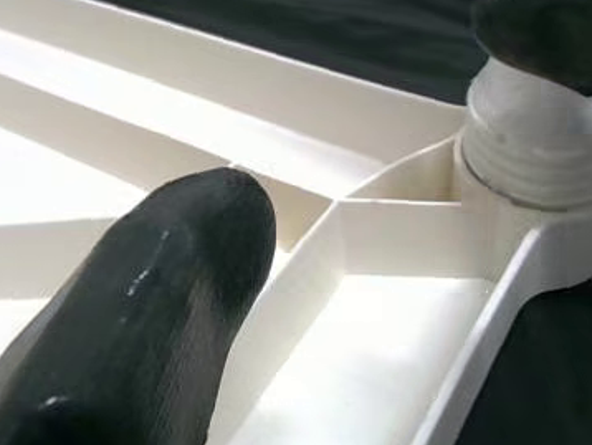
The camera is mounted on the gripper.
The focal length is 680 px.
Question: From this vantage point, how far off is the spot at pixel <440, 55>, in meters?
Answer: 0.28 m

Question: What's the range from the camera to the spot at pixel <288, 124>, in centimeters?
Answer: 24 cm

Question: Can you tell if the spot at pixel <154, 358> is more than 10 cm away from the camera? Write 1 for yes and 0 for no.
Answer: 0

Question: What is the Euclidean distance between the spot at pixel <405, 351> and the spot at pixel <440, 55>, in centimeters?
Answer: 15 cm

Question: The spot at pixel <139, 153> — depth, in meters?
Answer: 0.25 m

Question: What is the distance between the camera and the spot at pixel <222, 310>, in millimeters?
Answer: 84 mm

